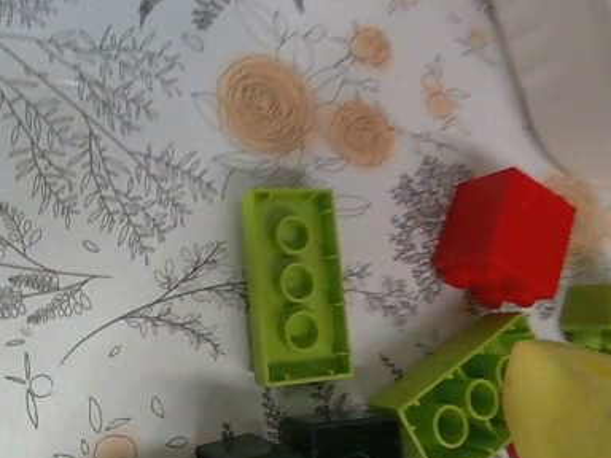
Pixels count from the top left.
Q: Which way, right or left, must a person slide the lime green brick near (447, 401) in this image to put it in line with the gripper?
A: left
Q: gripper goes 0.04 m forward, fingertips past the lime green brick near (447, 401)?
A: No.
